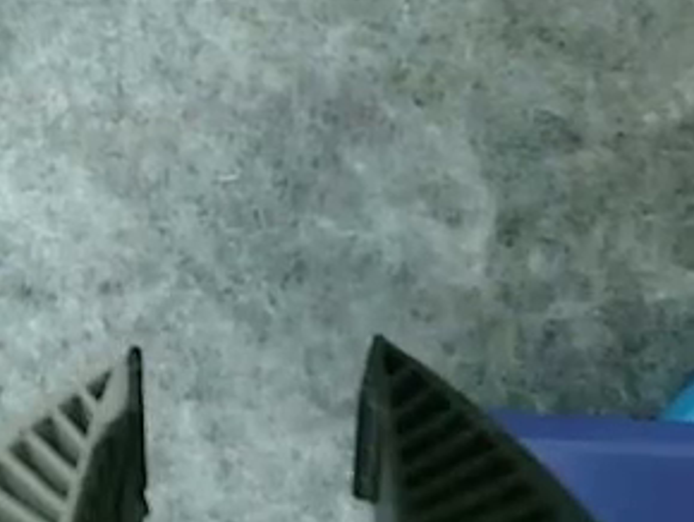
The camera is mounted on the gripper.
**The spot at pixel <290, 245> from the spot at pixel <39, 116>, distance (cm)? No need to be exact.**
They're about 4cm apart.

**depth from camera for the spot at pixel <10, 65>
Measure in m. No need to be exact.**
Roughly 0.15m from the viewpoint.

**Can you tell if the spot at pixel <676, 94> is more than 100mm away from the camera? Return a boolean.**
true

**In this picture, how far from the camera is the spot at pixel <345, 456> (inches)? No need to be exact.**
I'd estimate 6in.

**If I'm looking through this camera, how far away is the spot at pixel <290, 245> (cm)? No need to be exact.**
I'd estimate 15cm.

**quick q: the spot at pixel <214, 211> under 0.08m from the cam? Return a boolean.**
false

